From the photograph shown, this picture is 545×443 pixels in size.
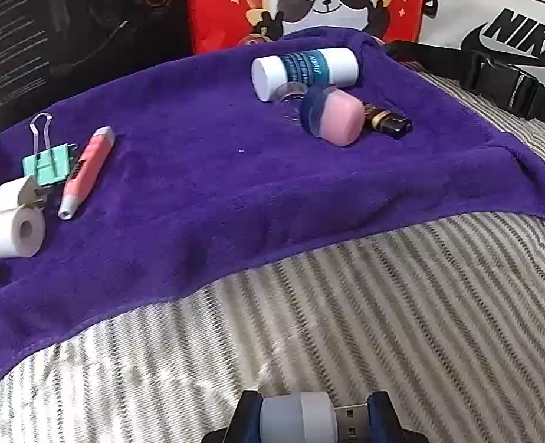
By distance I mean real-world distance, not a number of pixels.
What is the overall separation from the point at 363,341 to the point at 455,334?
0.132 feet

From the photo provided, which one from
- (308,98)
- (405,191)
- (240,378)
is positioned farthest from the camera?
(308,98)

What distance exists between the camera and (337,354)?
128mm

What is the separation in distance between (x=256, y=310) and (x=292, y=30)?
0.889 ft

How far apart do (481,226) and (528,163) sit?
0.048m

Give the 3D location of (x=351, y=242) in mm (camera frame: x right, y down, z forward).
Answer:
(37, 9, 168)

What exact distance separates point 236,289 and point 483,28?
36.2 cm

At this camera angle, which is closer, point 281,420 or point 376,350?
point 281,420

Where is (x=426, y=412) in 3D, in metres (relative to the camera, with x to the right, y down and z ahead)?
(0.055, 0.067, 0.108)

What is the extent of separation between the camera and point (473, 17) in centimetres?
29.6

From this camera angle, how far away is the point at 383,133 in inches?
8.99

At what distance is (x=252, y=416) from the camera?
94 mm

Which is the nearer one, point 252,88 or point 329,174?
point 329,174

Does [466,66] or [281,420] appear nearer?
[281,420]

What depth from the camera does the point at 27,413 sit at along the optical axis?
0.118m

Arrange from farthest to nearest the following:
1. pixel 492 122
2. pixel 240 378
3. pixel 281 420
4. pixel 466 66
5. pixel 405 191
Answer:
1. pixel 466 66
2. pixel 492 122
3. pixel 405 191
4. pixel 240 378
5. pixel 281 420

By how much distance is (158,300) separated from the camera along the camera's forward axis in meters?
0.148

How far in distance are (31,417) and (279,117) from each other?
0.762ft

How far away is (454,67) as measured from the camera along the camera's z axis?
1.054ft

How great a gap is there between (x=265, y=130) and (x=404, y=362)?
6.76 inches

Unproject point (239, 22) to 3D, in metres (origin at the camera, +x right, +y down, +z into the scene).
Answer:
(-0.034, -0.182, 0.291)

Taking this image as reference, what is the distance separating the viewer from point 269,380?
12.3 cm

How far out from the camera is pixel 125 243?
0.129 m
